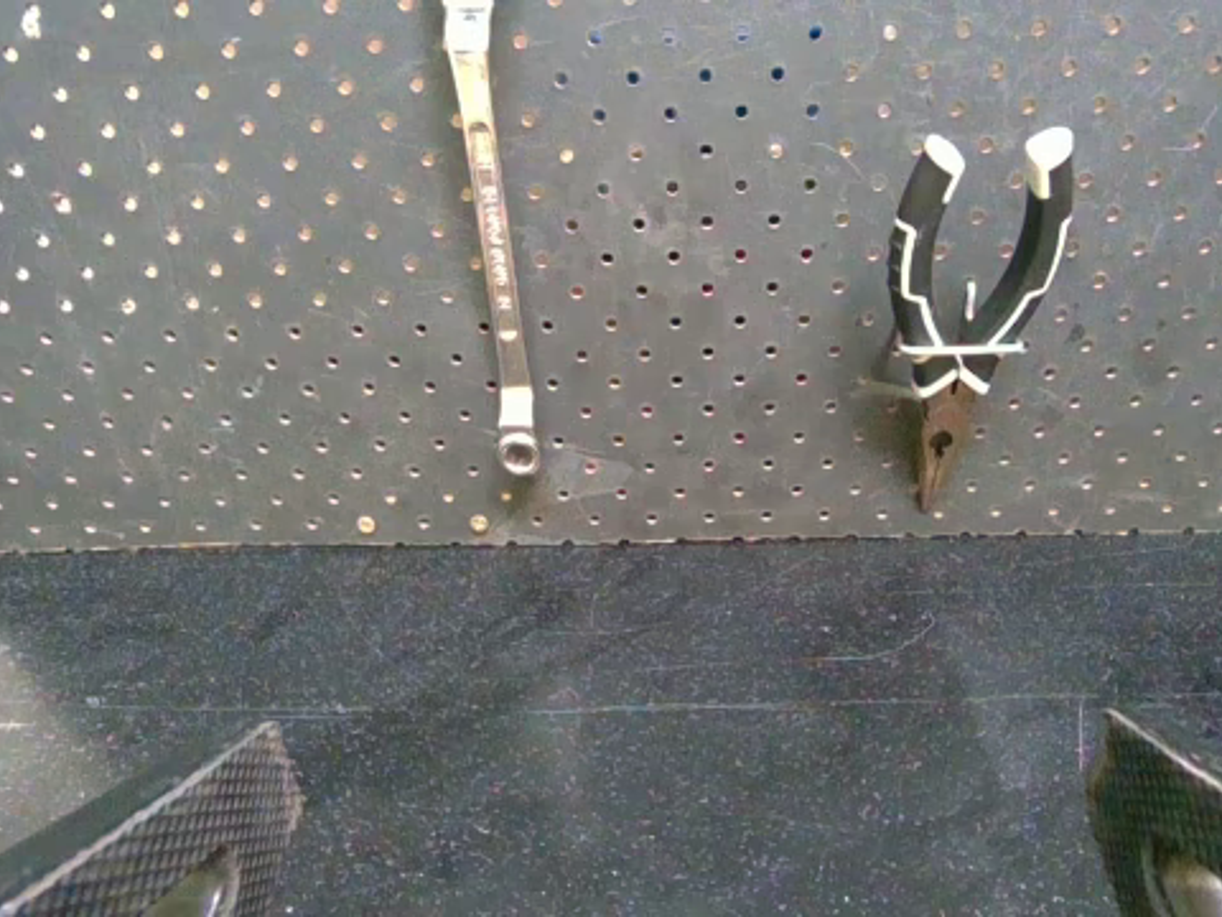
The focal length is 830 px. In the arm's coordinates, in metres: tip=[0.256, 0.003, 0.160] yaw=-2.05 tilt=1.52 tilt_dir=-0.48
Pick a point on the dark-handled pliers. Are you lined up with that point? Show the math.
Dark-handled pliers: pixel (955, 360)
Spot straight below the gripper: below the image
Error right in the image ≈ 0.093 m
Error up in the image ≈ 0.223 m
Image right, in the arm's axes = (cos(yaw), sin(yaw)) = (cos(-2.05), sin(-2.05)) = (-0.461, -0.887)
Image up, in the arm's axes = (-sin(yaw), cos(yaw)) = (0.887, -0.461)
Move = error right * image right + error up * image up = 0.093 * (-0.461, -0.887) + 0.223 * (0.887, -0.461) = (0.155, -0.185) m
Target = tip + move = (0.256, 0.003) + (0.155, -0.185) = (0.411, -0.182) m
Distance to move = sqrt(0.155^2 + (-0.185)^2) = 0.241 m
Lined up (within 0.02 m)? 0.241 >= 0.02, so no
